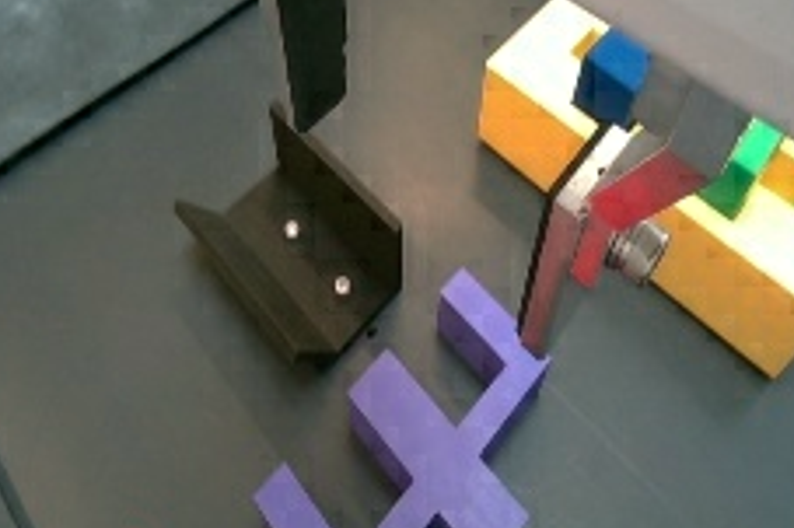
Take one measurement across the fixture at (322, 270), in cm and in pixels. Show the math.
Actual span ≈ 12.0 cm
Edges: (246, 194), (372, 320)
Span in the image = √((372 − 246)² + (320 − 194)²) = 178 px
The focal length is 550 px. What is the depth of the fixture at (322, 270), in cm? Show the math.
Distance from the camera = focal length × actual span / span in the image = 550 × 12.0 / 178 = 37.1 cm
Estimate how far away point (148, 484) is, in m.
0.305
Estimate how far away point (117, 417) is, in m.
0.322
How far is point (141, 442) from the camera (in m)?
0.316
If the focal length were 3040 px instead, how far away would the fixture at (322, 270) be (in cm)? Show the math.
Distance from the camera = focal length × actual span / span in the image = 3040 × 12.0 / 178 = 204.9 cm
